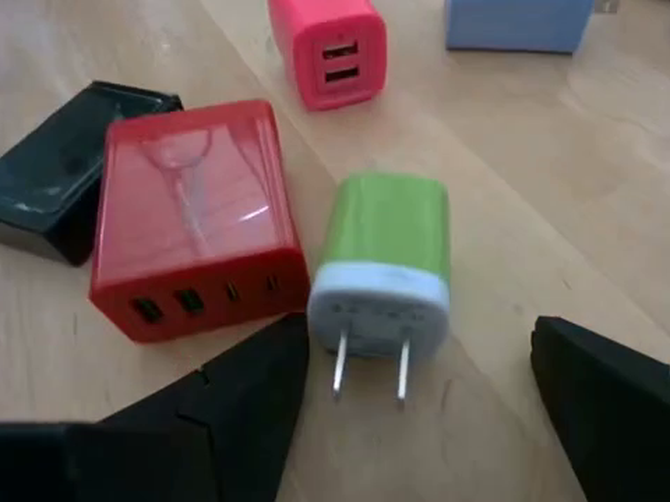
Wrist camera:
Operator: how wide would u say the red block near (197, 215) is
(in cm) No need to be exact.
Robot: 4cm.
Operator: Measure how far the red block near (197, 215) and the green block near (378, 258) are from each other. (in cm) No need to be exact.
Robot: 4cm.
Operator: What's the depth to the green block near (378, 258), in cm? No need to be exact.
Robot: 9cm.
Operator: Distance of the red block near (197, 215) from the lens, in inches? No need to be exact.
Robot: 4in.
